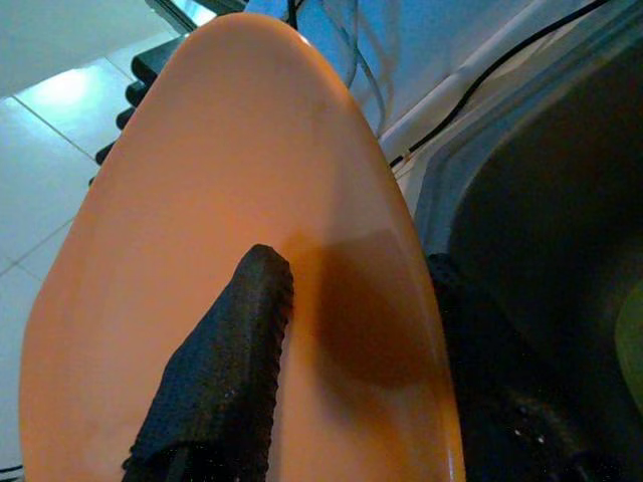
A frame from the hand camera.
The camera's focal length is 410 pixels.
depth of the spot at 389,197
[centimetres]
=> 7.7 cm
Which one is more distant from the lens: the spot at 445,48 or the spot at 608,343?
=> the spot at 445,48
Looking at this photo, is the spot at 539,92 farther from the camera than the spot at 37,464? Answer yes or no.
=> yes
Depth reading at the spot at 636,69 in centimetres?
=> 26.8 cm
Compute the depth of the spot at 492,160 in camera coordinates. [centimetres]
=> 31.4 cm
